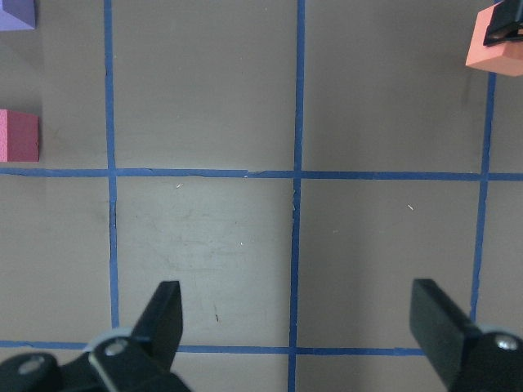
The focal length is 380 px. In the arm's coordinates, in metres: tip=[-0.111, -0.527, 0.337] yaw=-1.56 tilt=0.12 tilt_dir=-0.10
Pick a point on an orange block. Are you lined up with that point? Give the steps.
Orange block: pixel (502, 59)
Going straight down, the gripper lands at: (279, 203)
Offset right in the picture ≈ 0.221 m
Offset up in the picture ≈ 0.152 m
Picture right, in the arm's axes = (cos(yaw), sin(yaw)) = (cos(-1.56), sin(-1.56)) = (0.011, -1.000)
Picture up, in the arm's axes = (-sin(yaw), cos(yaw)) = (1.000, 0.011)
Move = offset right × picture right + offset up × picture up = 0.221 × (0.011, -1.000) + 0.152 × (1.000, 0.011) = (0.154, -0.219) m
New position = tip + move = (-0.111, -0.527) + (0.154, -0.219) = (0.043, -0.746) m
Distance to move = √(0.154² + (-0.219)²) = 0.268 m
Lined up (within 0.02 m)? 0.268 ≥ 0.02, so no
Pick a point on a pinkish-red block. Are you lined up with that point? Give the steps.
Pinkish-red block: pixel (19, 126)
Going straight down, the gripper lands at: (279, 203)
Offset right in the picture ≈ -0.311 m
Offset up in the picture ≈ 0.099 m
Picture right, in the arm's axes = (cos(yaw), sin(yaw)) = (cos(-1.56), sin(-1.56)) = (0.011, -1.000)
Picture up, in the arm's axes = (-sin(yaw), cos(yaw)) = (1.000, 0.011)
Move = offset right × picture right + offset up × picture up = -0.311 × (0.011, -1.000) + 0.099 × (1.000, 0.011) = (0.096, 0.312) m
New position = tip + move = (-0.111, -0.527) + (0.096, 0.312) = (-0.015, -0.215) m
Distance to move = √(0.096² + 0.312²) = 0.326 m
Lined up (within 0.02 m)? 0.326 ≥ 0.02, so no
